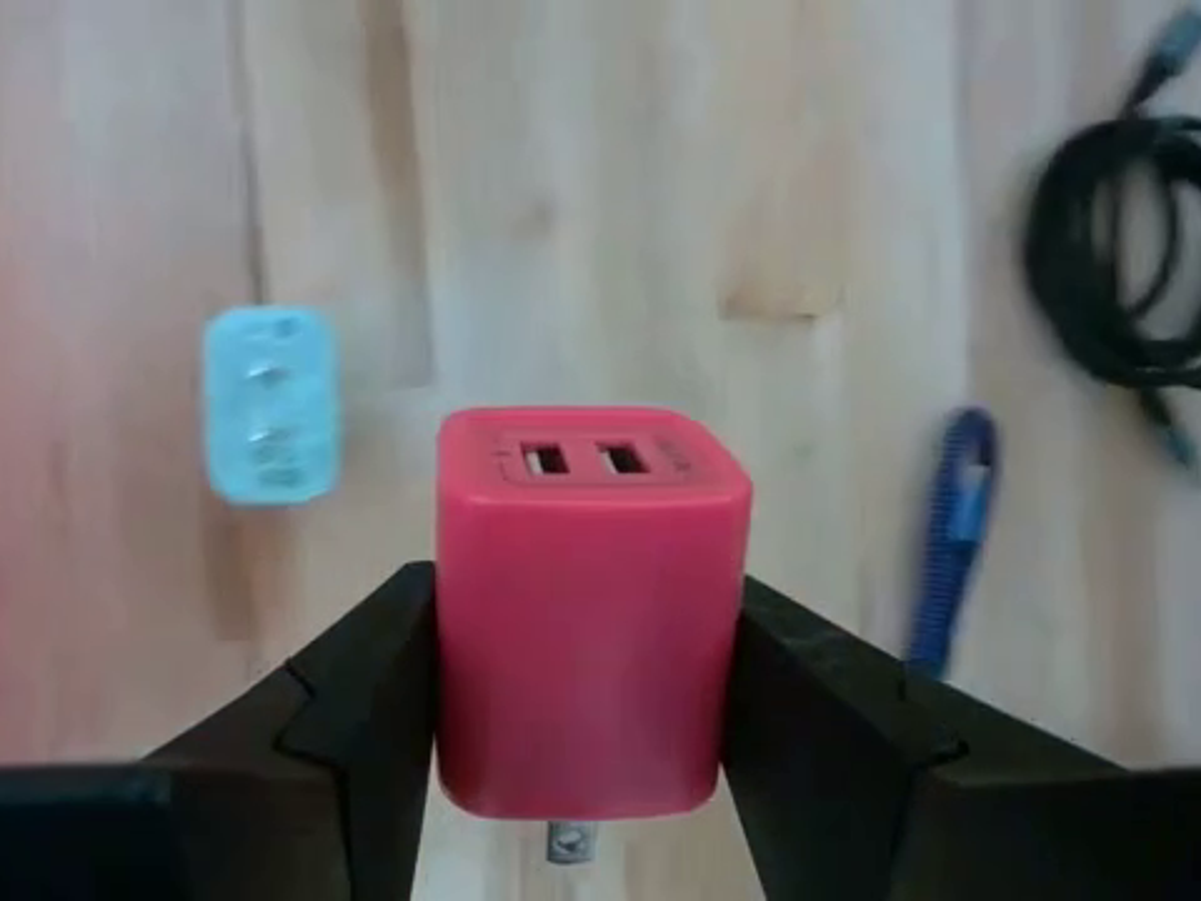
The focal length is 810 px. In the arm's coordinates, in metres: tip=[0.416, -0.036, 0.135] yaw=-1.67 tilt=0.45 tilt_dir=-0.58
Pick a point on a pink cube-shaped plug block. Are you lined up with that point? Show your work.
Pink cube-shaped plug block: at (591, 601)
Going straight down, the gripper lands at: (571, 599)
Offset right in the image ≈ -0.006 m (measured parallel to the ground, though from here the point appears right of the landing spot)
Offset up in the image ≈ 0.003 m
Image right, in the arm's axes = (cos(yaw), sin(yaw)) = (cos(-1.67), sin(-1.67)) = (-0.099, -0.995)
Image up, in the arm's axes = (-sin(yaw), cos(yaw)) = (0.995, -0.099)
Move = offset right * image right + offset up * image up = -0.006 * (-0.099, -0.995) + 0.003 * (0.995, -0.099) = (0.004, 0.006) m
Target = tip + move = (0.416, -0.036) + (0.004, 0.006) = (0.420, -0.030) m
Distance to move = sqrt(0.004^2 + 0.006^2) = 0.007 m
Lined up (within 0.02 m)? 0.007 < 0.02, so yes
